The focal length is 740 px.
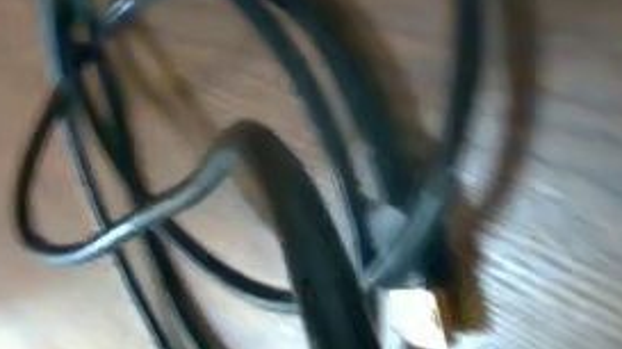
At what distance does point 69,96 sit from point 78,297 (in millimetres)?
103

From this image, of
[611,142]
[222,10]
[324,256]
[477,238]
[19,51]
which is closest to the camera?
[324,256]

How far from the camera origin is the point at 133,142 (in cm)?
25.5

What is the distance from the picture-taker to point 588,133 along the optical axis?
11.5 centimetres

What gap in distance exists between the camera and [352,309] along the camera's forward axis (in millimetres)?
77

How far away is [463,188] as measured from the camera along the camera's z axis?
139 millimetres

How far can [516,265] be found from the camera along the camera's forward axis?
13.2 centimetres

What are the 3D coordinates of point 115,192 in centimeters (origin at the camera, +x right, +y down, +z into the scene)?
(-6.9, 0.7, 27.4)

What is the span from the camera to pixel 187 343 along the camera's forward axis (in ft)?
0.801

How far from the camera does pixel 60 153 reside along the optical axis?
0.318 metres

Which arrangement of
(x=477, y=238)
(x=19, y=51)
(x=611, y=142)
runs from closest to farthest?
(x=611, y=142)
(x=477, y=238)
(x=19, y=51)

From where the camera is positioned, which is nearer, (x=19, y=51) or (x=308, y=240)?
(x=308, y=240)

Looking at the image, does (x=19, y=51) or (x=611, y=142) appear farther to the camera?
(x=19, y=51)

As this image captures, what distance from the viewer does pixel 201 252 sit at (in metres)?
0.227

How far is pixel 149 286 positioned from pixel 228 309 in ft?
0.173

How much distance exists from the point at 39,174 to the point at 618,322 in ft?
0.937

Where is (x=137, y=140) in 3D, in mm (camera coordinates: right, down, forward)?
(-56, -11, 252)

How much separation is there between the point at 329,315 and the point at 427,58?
7.7 cm

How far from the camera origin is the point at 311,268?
0.079 m

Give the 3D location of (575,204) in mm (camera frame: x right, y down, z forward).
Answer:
(44, 5, 119)

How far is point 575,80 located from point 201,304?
15.5 cm

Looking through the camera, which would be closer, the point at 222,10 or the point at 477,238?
the point at 477,238

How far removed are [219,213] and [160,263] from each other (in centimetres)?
4.7
